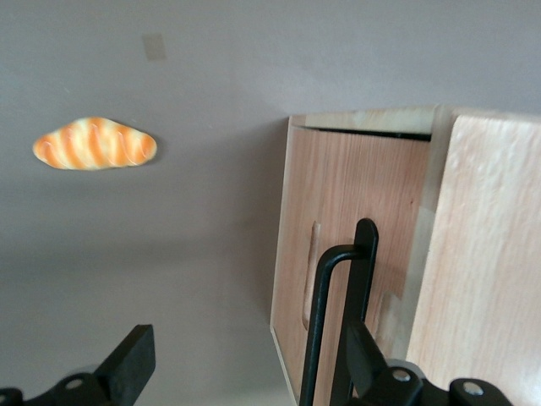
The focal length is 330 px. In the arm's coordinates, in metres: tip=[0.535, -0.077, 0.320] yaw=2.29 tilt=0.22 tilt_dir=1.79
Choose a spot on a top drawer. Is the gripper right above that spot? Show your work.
Top drawer: pixel (351, 204)
Spot straight below the gripper: (219, 186)
Offset right in the picture ≈ 0.094 m
Offset up in the picture ≈ 0.027 m (as if seen from straight overhead; perspective puts the point's pixel below the landing spot)
Picture right, in the arm's axes = (cos(yaw), sin(yaw)) = (cos(2.29), sin(2.29)) = (-0.659, 0.752)
Picture up, in the arm's axes = (-sin(yaw), cos(yaw)) = (-0.752, -0.659)
Move = offset right · picture right + offset up · picture up = 0.094 · (-0.659, 0.752) + 0.027 · (-0.752, -0.659) = (-0.082, 0.053) m
Goal = tip + move = (0.535, -0.077) + (-0.082, 0.053) = (0.453, -0.024) m
Length of the move = √((-0.082)² + 0.053²) = 0.098 m
Lined up (within 0.02 m)? 0.098 ≥ 0.02, so no
